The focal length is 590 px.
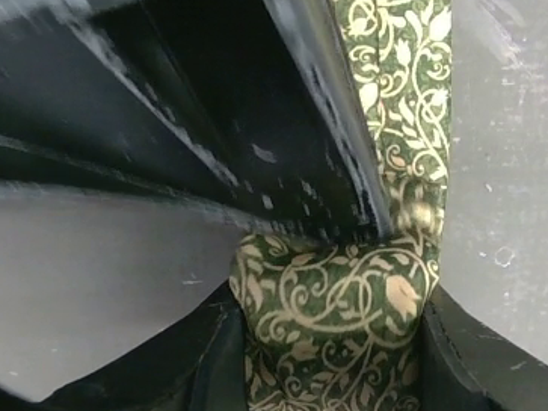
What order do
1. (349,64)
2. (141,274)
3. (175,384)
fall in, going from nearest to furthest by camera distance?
(175,384) < (349,64) < (141,274)

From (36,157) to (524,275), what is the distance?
119 mm

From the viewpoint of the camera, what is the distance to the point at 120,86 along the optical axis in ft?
0.288

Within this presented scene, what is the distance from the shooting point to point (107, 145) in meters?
0.096

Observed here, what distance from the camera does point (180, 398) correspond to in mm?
73

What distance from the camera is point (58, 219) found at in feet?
0.504

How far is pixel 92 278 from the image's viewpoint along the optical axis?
15.8cm

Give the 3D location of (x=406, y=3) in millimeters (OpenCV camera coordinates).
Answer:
(29, -44, 125)

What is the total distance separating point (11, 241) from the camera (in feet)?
0.512

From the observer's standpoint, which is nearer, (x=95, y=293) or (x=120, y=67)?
(x=120, y=67)

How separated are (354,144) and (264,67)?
2.1 cm

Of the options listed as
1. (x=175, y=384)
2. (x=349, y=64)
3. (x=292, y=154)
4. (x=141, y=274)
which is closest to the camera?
(x=175, y=384)

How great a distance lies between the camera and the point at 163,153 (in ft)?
0.321

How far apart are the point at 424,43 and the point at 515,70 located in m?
0.025

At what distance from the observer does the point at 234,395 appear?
10.3 centimetres

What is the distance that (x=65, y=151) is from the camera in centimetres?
9.7

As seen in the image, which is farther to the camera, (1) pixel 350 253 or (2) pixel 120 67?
(1) pixel 350 253

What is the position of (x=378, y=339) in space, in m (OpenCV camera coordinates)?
(0.020, 0.025, 0.109)

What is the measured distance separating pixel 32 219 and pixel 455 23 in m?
0.114

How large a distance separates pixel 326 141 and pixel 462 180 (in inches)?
2.41

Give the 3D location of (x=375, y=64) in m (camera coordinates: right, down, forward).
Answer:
(0.022, -0.031, 0.129)

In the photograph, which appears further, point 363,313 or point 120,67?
point 363,313

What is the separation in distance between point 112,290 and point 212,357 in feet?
0.249
